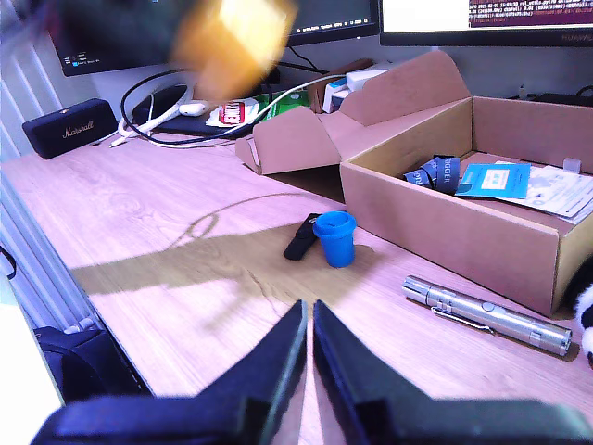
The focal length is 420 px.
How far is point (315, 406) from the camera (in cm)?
26.2
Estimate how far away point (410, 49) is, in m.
0.722
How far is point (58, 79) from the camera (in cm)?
94.1
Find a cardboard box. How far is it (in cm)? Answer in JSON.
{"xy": [507, 232], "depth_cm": 27.5}
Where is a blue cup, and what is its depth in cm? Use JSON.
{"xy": [334, 227], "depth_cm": 35.5}
